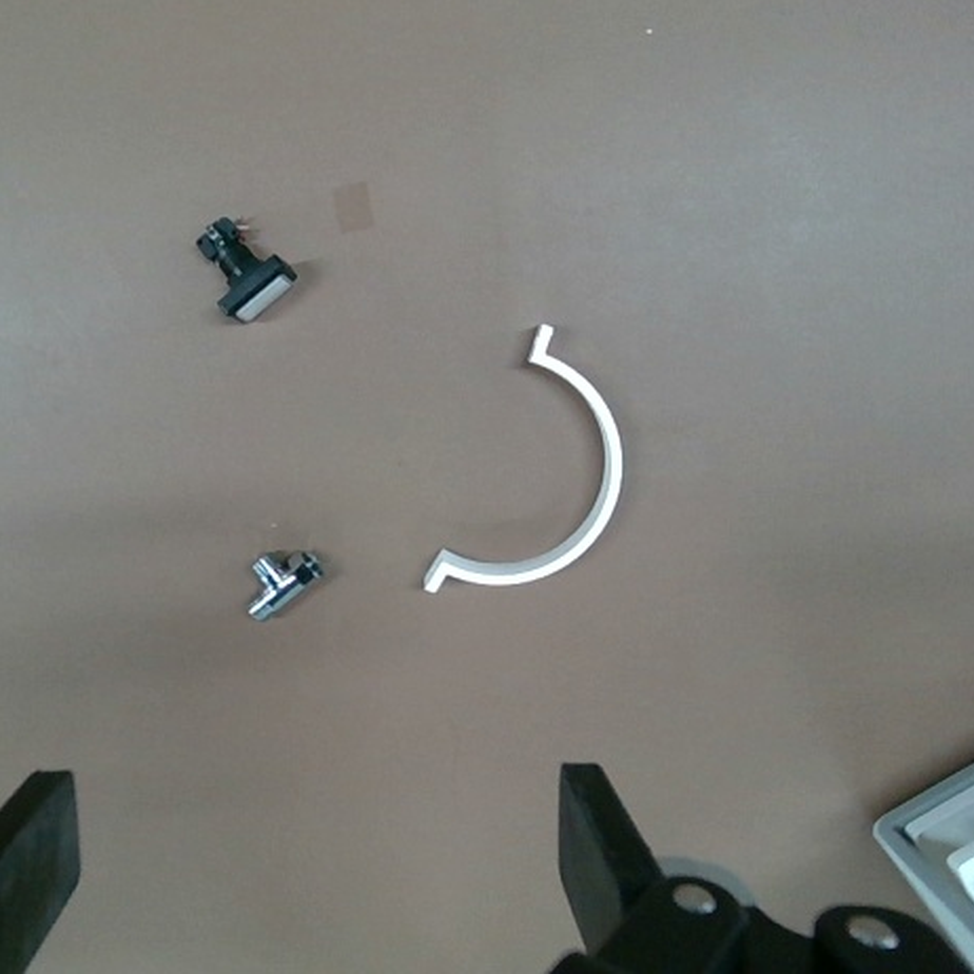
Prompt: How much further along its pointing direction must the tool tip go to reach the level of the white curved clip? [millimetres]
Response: Roughly 394 mm

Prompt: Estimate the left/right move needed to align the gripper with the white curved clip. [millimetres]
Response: 60 mm to the right

